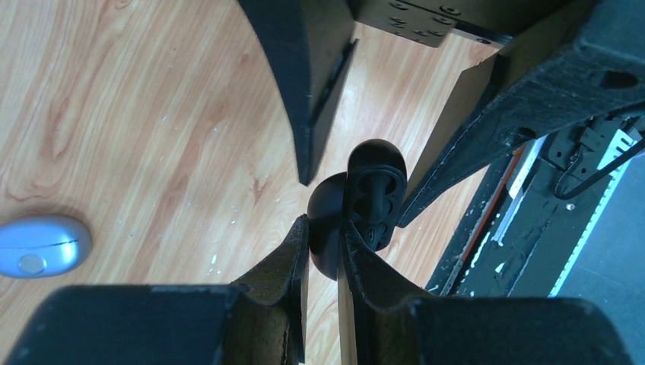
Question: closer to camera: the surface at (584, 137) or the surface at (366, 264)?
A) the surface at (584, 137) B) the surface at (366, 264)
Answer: B

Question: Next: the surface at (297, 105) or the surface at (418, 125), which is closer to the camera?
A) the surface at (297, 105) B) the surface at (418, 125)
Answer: A

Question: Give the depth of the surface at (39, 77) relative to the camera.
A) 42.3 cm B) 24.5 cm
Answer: B

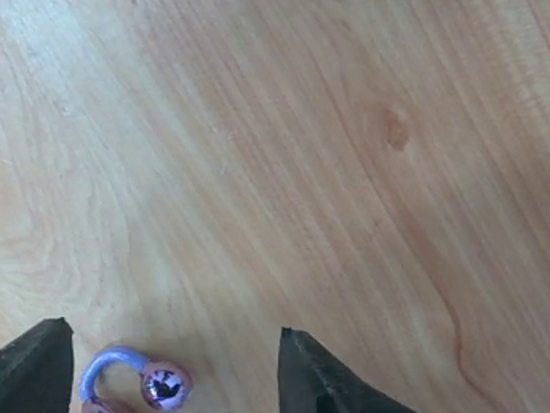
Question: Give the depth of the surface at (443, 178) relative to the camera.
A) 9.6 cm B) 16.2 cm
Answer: B

